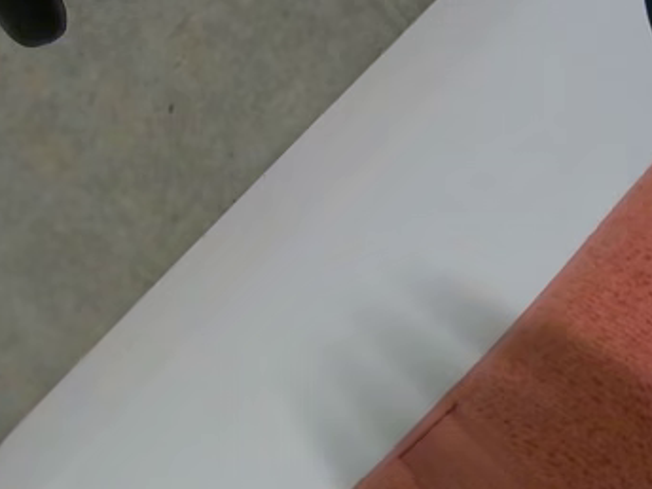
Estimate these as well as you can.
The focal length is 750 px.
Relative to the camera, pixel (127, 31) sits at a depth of 61 centimeters.
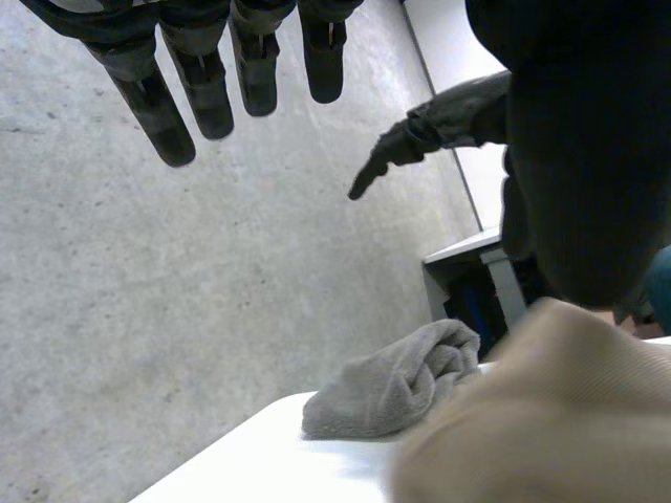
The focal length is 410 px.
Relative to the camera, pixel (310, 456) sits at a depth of 51 centimeters.
